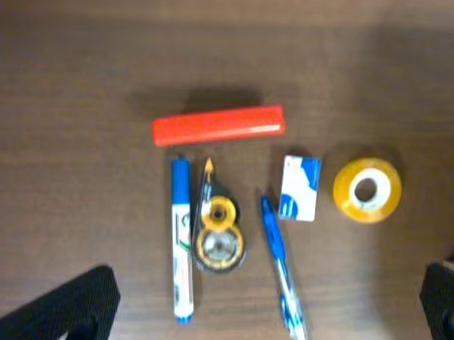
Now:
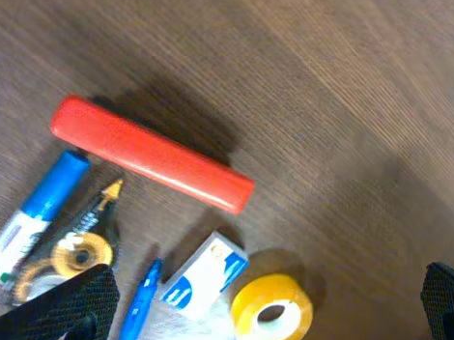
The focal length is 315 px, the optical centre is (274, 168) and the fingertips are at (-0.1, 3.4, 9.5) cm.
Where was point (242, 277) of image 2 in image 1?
[326, 175]
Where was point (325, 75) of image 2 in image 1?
[280, 18]
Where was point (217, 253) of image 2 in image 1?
[293, 165]
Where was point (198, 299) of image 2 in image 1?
[302, 204]
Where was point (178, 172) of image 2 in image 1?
[231, 125]
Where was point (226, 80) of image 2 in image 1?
[227, 65]
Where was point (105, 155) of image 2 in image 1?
[188, 139]
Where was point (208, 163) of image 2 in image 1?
[243, 110]
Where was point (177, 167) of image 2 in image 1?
[228, 123]
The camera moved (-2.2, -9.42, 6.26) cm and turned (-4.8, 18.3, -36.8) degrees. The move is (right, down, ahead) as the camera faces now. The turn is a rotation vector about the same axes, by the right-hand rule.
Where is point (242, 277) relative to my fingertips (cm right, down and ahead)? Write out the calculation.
In image 1: (326, 175)
Lens distortion: small
Without the rotation = (326, 175) rotated by (4.8, -18.3, 36.8) degrees = (225, 148)
Parallax in y = 148 - 277 = -129 px
Pixels from centre = 148 - 168 = -20 px
Depth = (focal length * move down - pixels from centre * move ahead) / parallax = (315 * (-9.42) - (-20) * 6.26) / (-129) = (-2967.3 - (-125.2)) / (-129) = -2842.1 / (-129) = 22.0 cm
Right of the camera = (x - centre x) * depth / focal length = (242 - 274) * 22.0 / 315 = -2.2 cm
Down from the camera = (y - centre y) * depth / focal length = (277 - 168) * 22.0 / 315 = 7.6 cm
Offset = (right, down, depth) - fingertips = (-2.2, 7.6, 22.0) - (-0.1, 3.4, 9.5) = (-2.1, 4.2, 12.5) cm
If I closed now, would that point be between the fingertips? no
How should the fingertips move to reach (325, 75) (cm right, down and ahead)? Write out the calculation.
In image 1: (280, 18)
Lens distortion: small
Without the rotation = (280, 18) rotated by (4.8, -18.3, 36.8) degrees = (285, -10)
Parallax in y = -10 - 75 = -85 px
Pixels from centre = -10 - 168 = -178 px
Depth = (focal length * move down - pixels from centre * move ahead) / parallax = (315 * (-9.42) - (-178) * 6.26) / (-85) = (-2967.3 - (-1114.28)) / (-85) = -1853.02 / (-85) = 21.8 cm
Right of the camera = (x - centre x) * depth / focal length = (325 - 274) * 21.8 / 315 = 3.5 cm
Down from the camera = (y - centre y) * depth / focal length = (75 - 168) * 21.8 / 315 = -6.4 cm
Offset = (right, down, depth) - fingertips = (3.5, -6.4, 21.8) - (-0.1, 3.4, 9.5) = (3.6, -9.8, 12.3) cm
If I closed now, would that point be between the fingertips? no
